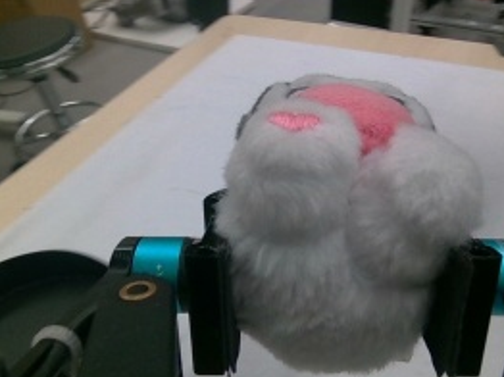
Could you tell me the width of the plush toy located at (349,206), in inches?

1.8 in.

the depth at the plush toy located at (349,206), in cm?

7.7 cm.

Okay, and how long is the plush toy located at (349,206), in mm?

65 mm.

